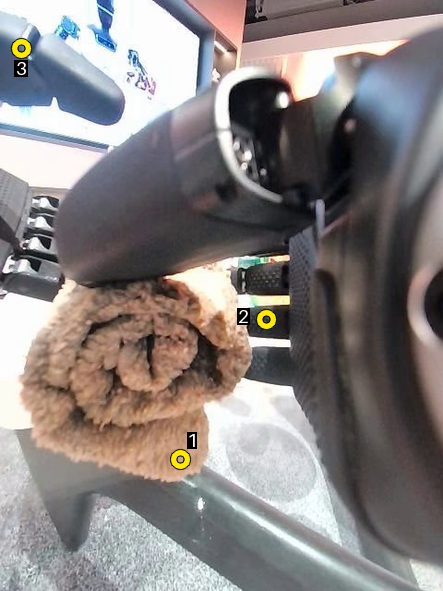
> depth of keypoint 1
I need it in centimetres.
Roughly 8cm
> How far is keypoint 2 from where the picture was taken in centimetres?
Roughly 13cm
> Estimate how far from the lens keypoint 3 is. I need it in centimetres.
Roughly 12cm
